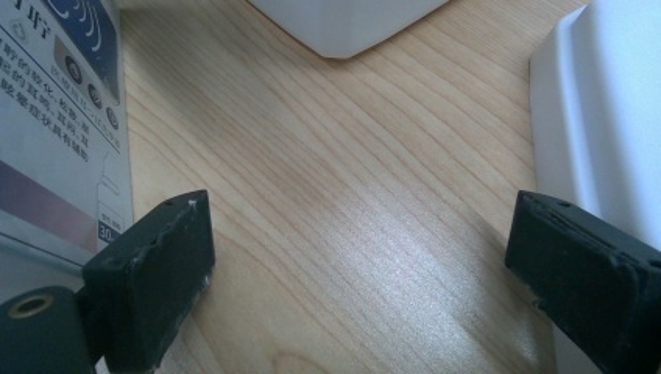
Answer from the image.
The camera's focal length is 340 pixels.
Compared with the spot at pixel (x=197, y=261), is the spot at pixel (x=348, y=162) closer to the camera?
no
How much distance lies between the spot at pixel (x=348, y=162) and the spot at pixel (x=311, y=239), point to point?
I'd say 1.2 in.
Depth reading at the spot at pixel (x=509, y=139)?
4.8 in.
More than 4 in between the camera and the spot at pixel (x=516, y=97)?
yes
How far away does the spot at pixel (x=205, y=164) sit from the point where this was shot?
The depth is 4.6 in.
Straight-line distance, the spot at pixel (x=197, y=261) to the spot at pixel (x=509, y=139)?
approx 4.3 in
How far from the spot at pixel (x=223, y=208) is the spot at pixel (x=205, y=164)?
Looks like 0.7 in.
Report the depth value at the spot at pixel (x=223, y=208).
Roughly 4.3 in from the viewpoint.
